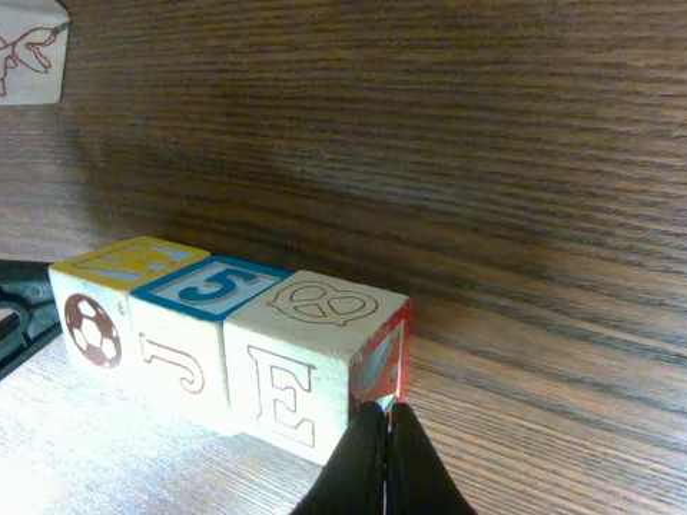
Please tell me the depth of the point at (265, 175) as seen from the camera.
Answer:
0.121 m
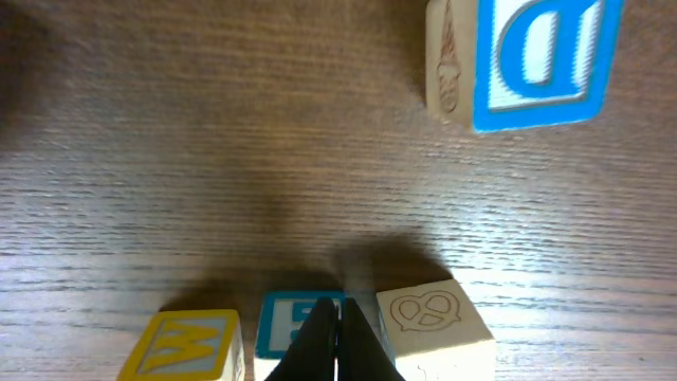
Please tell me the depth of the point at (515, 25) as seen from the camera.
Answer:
0.068 m
